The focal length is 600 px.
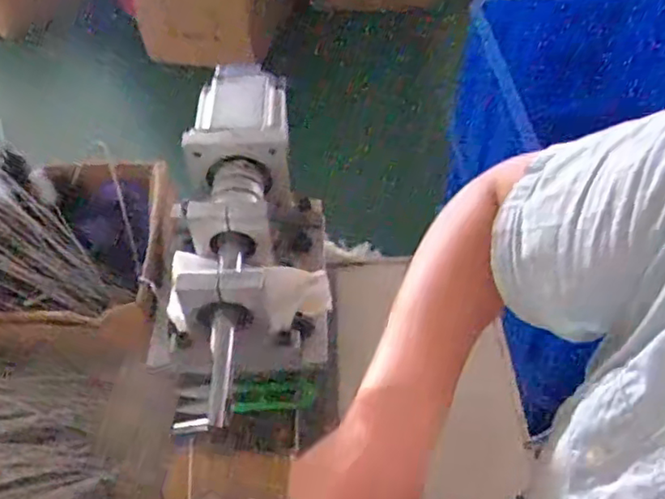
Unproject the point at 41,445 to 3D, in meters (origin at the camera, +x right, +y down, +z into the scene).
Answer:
(-0.232, 0.156, 0.473)

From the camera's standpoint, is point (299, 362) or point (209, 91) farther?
point (209, 91)

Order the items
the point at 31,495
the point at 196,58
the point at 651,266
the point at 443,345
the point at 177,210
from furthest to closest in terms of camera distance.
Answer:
the point at 196,58
the point at 177,210
the point at 31,495
the point at 443,345
the point at 651,266

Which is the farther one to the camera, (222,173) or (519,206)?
(222,173)

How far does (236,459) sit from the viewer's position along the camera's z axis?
465 millimetres

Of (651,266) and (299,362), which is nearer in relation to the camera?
(651,266)

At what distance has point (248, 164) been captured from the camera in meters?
0.52

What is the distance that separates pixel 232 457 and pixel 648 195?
341mm

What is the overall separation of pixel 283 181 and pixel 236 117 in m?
0.09

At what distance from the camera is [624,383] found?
0.943ft

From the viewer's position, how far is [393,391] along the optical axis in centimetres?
36.2

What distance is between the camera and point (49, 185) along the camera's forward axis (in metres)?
0.60

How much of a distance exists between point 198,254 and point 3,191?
241 mm

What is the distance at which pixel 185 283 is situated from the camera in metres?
0.42

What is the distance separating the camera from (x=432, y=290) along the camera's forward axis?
0.39m

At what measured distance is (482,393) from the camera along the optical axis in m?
0.71

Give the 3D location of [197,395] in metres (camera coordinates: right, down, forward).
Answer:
(-0.114, 0.124, 0.507)

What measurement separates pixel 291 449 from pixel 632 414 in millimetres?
272

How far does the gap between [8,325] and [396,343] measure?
1.103ft

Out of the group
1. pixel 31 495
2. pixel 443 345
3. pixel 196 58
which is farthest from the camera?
pixel 196 58

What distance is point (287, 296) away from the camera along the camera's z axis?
50.9 cm

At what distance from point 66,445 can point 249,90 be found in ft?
1.16

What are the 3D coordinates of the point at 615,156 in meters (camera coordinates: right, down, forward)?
(0.146, -0.048, 0.319)
